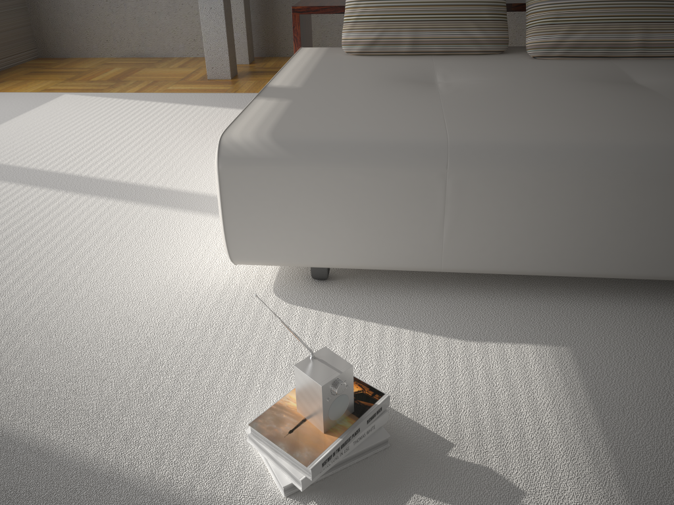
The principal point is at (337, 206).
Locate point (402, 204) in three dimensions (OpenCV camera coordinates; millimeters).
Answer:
(192, -5, 1703)

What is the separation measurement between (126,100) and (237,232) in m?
2.82

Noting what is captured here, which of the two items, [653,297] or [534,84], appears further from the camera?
[534,84]

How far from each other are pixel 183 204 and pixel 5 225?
28.1 inches

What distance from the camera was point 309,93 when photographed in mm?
2161

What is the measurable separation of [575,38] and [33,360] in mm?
2410

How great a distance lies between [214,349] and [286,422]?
45 centimetres

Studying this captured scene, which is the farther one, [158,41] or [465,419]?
[158,41]

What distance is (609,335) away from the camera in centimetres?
165

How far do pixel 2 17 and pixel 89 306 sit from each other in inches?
181

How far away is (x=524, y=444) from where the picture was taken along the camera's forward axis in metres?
1.31

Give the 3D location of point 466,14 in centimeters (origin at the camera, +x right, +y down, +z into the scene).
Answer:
(60, -89, 269)

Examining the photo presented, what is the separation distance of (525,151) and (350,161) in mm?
490

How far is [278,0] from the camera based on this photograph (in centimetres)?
534

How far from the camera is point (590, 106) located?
1909 millimetres

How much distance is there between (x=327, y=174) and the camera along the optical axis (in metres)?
1.69

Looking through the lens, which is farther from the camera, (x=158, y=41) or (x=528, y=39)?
(x=158, y=41)

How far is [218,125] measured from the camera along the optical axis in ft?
11.8

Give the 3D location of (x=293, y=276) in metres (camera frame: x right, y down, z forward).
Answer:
(-0.15, 0.24, 1.98)

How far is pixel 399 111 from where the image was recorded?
1.92 meters

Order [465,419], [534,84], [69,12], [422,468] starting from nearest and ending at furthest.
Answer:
[422,468] < [465,419] < [534,84] < [69,12]

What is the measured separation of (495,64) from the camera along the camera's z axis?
255cm

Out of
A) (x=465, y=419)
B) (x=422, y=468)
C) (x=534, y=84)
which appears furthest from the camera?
(x=534, y=84)
